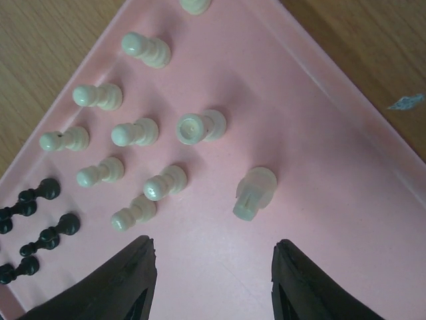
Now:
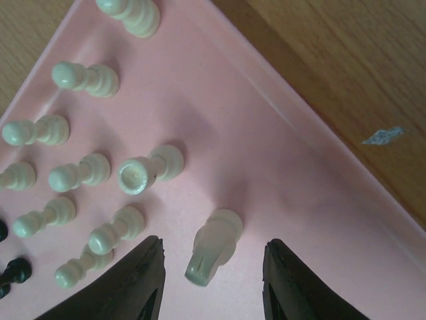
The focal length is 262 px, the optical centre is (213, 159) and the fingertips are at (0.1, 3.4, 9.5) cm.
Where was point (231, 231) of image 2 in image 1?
[269, 182]
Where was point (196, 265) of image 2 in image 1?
[244, 201]
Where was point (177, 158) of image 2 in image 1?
[222, 121]
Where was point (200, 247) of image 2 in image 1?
[247, 187]
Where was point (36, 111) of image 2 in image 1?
[94, 80]
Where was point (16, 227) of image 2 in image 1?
[79, 178]
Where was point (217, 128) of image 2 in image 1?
[258, 94]
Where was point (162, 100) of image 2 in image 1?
[209, 70]
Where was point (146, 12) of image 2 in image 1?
out of view
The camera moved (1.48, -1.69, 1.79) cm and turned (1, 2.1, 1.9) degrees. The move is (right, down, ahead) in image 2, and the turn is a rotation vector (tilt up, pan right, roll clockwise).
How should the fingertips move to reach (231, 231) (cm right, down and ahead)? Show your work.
Match in image 1: (269, 182)
Lens distortion: small
With the camera's turn undone = (269, 182) rotated by (-1, -2.1, -1.9) degrees = (260, 185)
Parallax in y = 185 - 231 = -46 px
Pixels from centre = 185 - 159 = 26 px
Depth = (focal length · move down - pixels from centre · move ahead) / parallax = (262 · (-1.69) - 26 · 1.79) / (-46) = (-442.78 - 46.54) / (-46) = -489.32 / (-46) = 10.6 cm
Right of the camera = (x - centre x) · depth / focal length = (231 - 213) · 10.6 / 262 = 0.7 cm
Down from the camera = (y - centre y) · depth / focal length = (231 - 159) · 10.6 / 262 = 2.9 cm
From the fingertips = (right, down, depth) - fingertips = (0.7, 2.9, 10.6) - (0.1, 3.4, 9.5) = (0.6, -0.5, 1.1) cm
Would the fingertips close on that exact spot? maybe
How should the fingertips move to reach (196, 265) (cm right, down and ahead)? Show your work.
Match in image 1: (244, 201)
Lens distortion: small
With the camera's turn undone = (244, 201) rotated by (-1, -2.1, -1.9) degrees = (236, 205)
Parallax in y = 205 - 265 = -60 px
Pixels from centre = 205 - 159 = 46 px
Depth = (focal length · move down - pixels from centre · move ahead) / parallax = (262 · (-1.69) - 46 · 1.79) / (-60) = (-442.78 - 82.34) / (-60) = -525.12 / (-60) = 8.8 cm
Right of the camera = (x - centre x) · depth / focal length = (196 - 213) · 8.8 / 262 = -0.6 cm
Down from the camera = (y - centre y) · depth / focal length = (265 - 159) · 8.8 / 262 = 3.6 cm
From the fingertips = (right, down, depth) - fingertips = (-0.6, 3.6, 8.8) - (0.1, 3.4, 9.5) = (-0.7, 0.2, -0.7) cm
Would the fingertips close on that exact spot? yes
